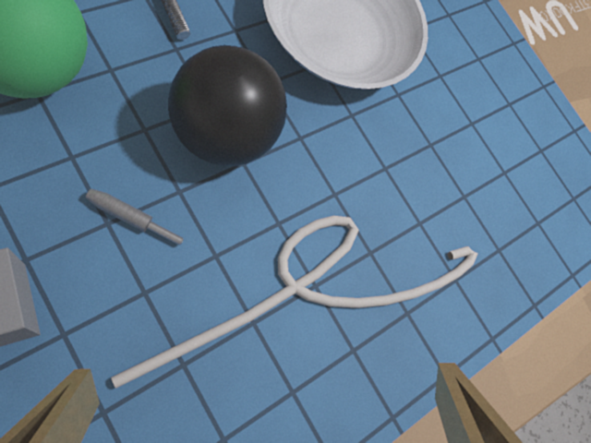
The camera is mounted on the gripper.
the ball at [227, 105] camera distance (inches): 8
depth reading for the bowl at [352, 38] (inches): 12
est. distance the ball at [227, 105] to the plug at [129, 214] (inches): 3
